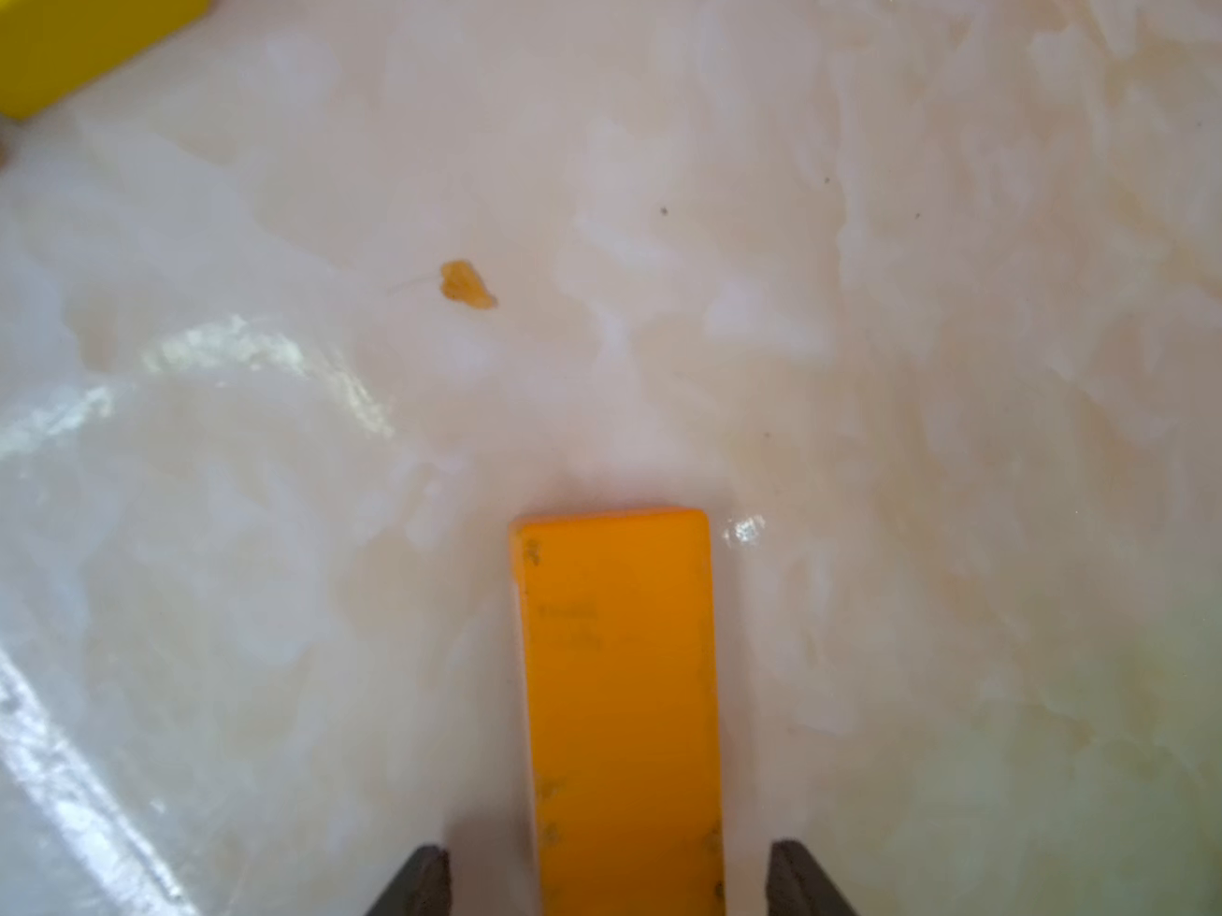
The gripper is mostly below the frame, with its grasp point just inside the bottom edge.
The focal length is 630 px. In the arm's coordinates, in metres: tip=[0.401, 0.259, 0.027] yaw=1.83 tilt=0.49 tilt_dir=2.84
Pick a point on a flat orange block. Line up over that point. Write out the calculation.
Flat orange block: at (624, 759)
Where the gripper would land: (599, 890)
Error right in the picture ≈ 0.003 m
Error up in the picture ≈ 0.020 m
Picture right, in the arm's axes = (cos(yaw), sin(yaw)) = (cos(1.83), sin(1.83)) = (-0.256, 0.967)
Picture up, in the arm's axes = (-sin(yaw), cos(yaw)) = (-0.967, -0.256)
Move = error right × picture right + error up × picture up = 0.003 × (-0.256, 0.967) + 0.020 × (-0.967, -0.256) = (-0.020, -0.002) m
Target = tip + move = (0.401, 0.259) + (-0.020, -0.002) = (0.381, 0.257) m
Distance to move = √((-0.020)² + (-0.002)²) = 0.02010 m
Lined up before the move (within 0.02 m)? 0.02010 ≥ 0.02, so no
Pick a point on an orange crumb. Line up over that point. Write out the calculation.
Orange crumb: at (467, 285)
Where the gripper would land: (599, 890)
Error right in the picture ≈ -0.018 m
Error up in the picture ≈ 0.085 m
Picture right, in the arm's axes = (cos(yaw), sin(yaw)) = (cos(1.83), sin(1.83)) = (-0.256, 0.967)
Picture up, in the arm's axes = (-sin(yaw), cos(yaw)) = (-0.967, -0.256)
Move = error right × picture right + error up × picture up = -0.018 × (-0.256, 0.967) + 0.085 × (-0.967, -0.256) = (-0.078, -0.039) m
Target = tip + move = (0.401, 0.259) + (-0.078, -0.039) = (0.323, 0.220) m
Distance to move = √((-0.078)² + (-0.039)²) = 0.087 m
Lined up before the move (within 0.02 m)? 0.087 ≥ 0.02, so no
